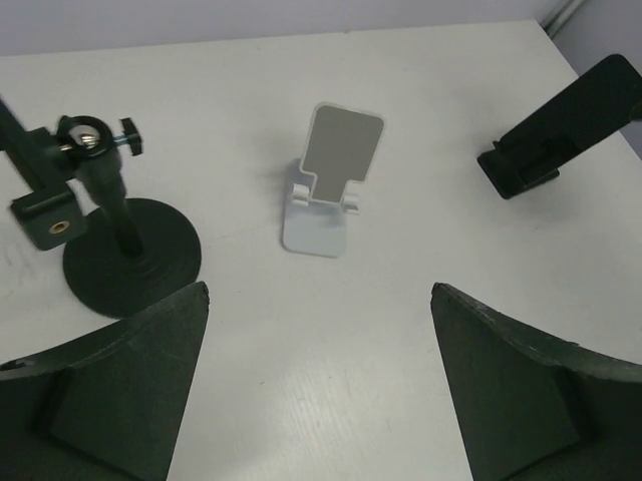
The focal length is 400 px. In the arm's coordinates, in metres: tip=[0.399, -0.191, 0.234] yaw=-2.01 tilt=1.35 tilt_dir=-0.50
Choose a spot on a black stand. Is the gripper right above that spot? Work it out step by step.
Black stand: pixel (600, 102)
Where the gripper would land: (253, 373)
Offset right in the image ≈ 0.329 m
Offset up in the image ≈ 0.269 m
Image right, in the arm's axes = (cos(yaw), sin(yaw)) = (cos(-2.01), sin(-2.01)) = (-0.425, -0.905)
Image up, in the arm's axes = (-sin(yaw), cos(yaw)) = (0.905, -0.425)
Move = offset right × image right + offset up × image up = 0.329 × (-0.425, -0.905) + 0.269 × (0.905, -0.425) = (0.104, -0.412) m
New position = tip + move = (0.399, -0.191) + (0.104, -0.412) = (0.503, -0.603) m
Distance to move = √(0.104² + (-0.412)²) = 0.425 m
Lined up (within 0.02 m)? 0.425 ≥ 0.02, so no
